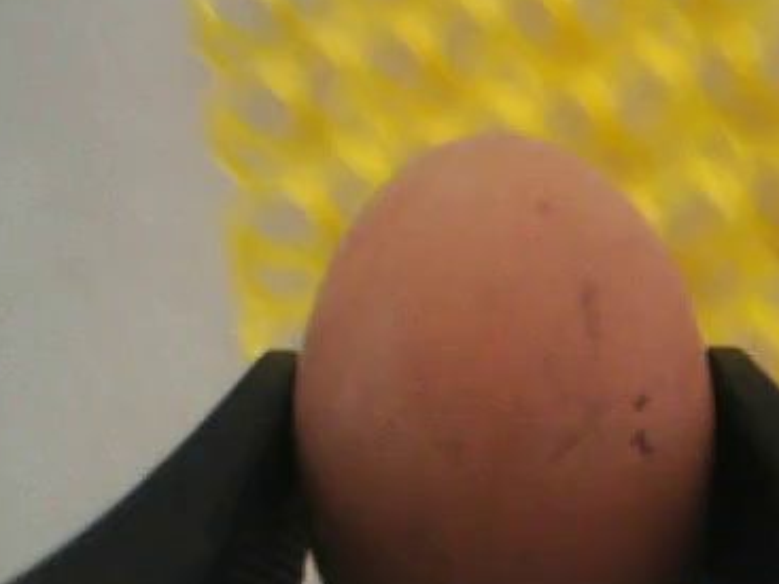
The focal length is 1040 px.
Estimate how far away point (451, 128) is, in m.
0.389
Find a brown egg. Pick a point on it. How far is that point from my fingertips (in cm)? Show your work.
Where the fingertips would meet: at (501, 426), depth ~ 12.0 cm
Brown egg: at (506, 391), depth ~ 8.7 cm
Forward = object depth - fingertip depth = 8.7 - 12.0 = -3.3 cm
Right of the fingertips ~ 0.1 cm
Down from the fingertips ~ -1.2 cm
Straight-line distance = sqrt(forward**2 + right**2 + down**2) = sqrt((-3.3)**2 + 0.1**2 + (-1.2)**2) = 3.5 cm
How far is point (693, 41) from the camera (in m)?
0.371
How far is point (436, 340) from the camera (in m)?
0.089
